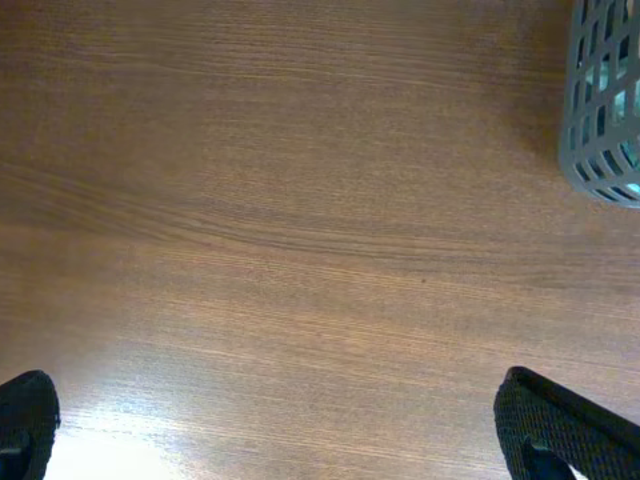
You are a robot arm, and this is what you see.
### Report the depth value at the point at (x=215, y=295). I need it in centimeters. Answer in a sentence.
Along the camera's viewing axis, the point at (x=215, y=295) is 41.5 cm out.

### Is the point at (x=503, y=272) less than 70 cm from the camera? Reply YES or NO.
YES

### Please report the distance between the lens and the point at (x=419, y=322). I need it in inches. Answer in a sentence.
Looking through the camera, the point at (x=419, y=322) is about 15.9 in away.

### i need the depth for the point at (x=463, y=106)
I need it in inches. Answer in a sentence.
In this image, the depth of the point at (x=463, y=106) is roughly 16.1 in.

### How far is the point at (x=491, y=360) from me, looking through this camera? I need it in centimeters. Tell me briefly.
The depth of the point at (x=491, y=360) is 39.9 cm.

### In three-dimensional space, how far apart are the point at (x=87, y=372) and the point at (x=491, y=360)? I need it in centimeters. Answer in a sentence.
The segment joining the point at (x=87, y=372) and the point at (x=491, y=360) has a length of 39.0 cm.

